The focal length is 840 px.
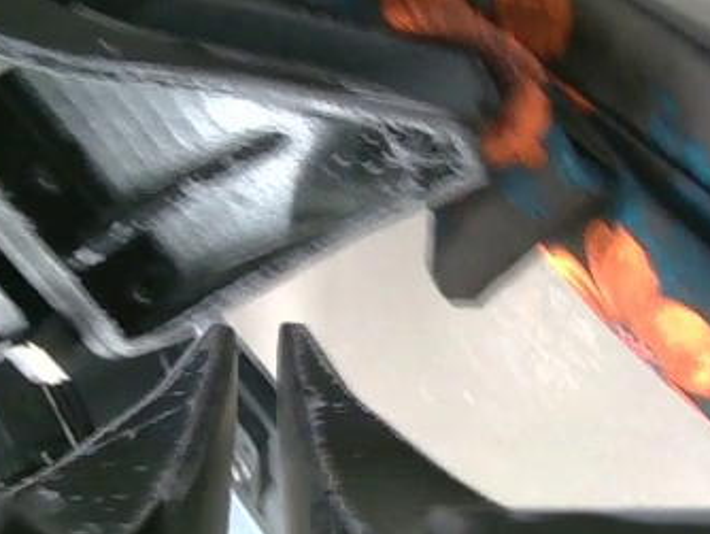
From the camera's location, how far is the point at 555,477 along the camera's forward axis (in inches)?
9.23

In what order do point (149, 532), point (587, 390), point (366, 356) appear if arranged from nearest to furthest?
point (149, 532)
point (587, 390)
point (366, 356)

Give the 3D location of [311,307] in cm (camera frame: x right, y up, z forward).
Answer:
(-1.7, -1.5, 31.6)

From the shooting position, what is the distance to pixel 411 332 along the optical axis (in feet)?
0.87

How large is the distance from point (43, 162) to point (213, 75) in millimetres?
40

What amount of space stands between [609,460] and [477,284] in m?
0.08

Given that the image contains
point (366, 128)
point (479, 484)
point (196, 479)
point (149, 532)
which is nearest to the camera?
point (149, 532)

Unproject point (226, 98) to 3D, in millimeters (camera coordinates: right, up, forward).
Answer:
(-23, 30, 146)

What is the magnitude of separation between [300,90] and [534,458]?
0.14 m

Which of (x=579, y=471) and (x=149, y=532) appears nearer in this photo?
(x=149, y=532)

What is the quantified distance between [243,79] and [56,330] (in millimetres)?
67

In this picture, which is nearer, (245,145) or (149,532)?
(149,532)

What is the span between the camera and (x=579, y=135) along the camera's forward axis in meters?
0.16

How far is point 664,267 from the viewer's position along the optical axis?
15.8 centimetres

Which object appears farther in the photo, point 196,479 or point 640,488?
point 640,488

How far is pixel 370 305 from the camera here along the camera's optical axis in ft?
0.91

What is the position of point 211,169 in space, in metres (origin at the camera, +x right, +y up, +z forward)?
(-0.027, 0.018, 0.155)

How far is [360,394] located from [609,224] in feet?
0.55

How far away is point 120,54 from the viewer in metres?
0.14

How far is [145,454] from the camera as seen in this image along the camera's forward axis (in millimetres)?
87

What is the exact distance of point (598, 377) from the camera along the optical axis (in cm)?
20.2

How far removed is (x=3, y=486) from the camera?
39.5 centimetres

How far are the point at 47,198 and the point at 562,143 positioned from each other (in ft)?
0.32
